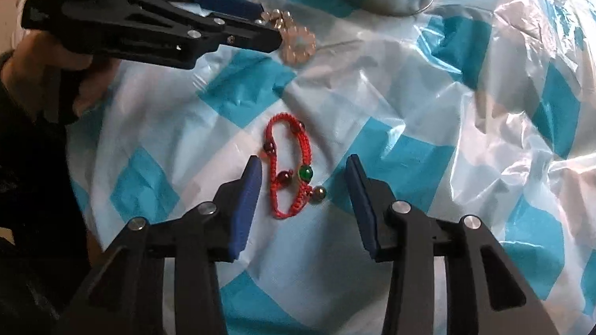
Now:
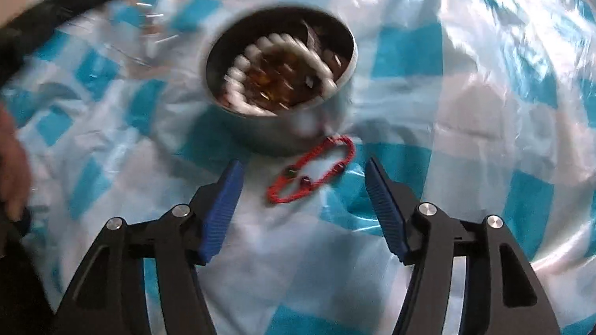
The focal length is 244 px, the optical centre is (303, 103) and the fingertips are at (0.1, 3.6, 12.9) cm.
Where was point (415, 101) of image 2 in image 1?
[479, 1]
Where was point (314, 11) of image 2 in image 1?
out of view
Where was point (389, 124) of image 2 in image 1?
[462, 6]
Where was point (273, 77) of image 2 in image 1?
out of view
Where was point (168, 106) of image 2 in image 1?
out of view
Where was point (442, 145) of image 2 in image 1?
[499, 26]
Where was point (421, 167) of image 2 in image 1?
[484, 35]
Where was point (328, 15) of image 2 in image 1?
out of view
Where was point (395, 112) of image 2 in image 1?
[466, 3]
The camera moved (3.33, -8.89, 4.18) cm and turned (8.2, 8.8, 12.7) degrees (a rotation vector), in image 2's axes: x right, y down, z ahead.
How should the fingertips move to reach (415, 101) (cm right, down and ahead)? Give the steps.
In image 1: (479, 1)
Lens distortion: too large to triangulate
Estimated depth ≈ 14.1 cm
Right of the camera ≈ 7.0 cm
Down from the camera ≈ -0.1 cm
Offset = (right, down, depth) − fingertips = (7.0, -0.1, 14.1) − (0.1, 3.6, 12.9) = (6.9, -3.7, 1.2) cm
Between the fingers? no
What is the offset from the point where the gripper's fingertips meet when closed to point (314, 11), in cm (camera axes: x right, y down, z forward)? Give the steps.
In image 1: out of view, so can't triangulate
Estimated depth ≈ 16.3 cm
Right of the camera ≈ 0.7 cm
Down from the camera ≈ -6.5 cm
Offset = (right, down, depth) − fingertips = (0.7, -6.5, 16.3) − (0.1, 3.6, 12.9) = (0.6, -10.1, 3.4) cm
Between the fingers? no
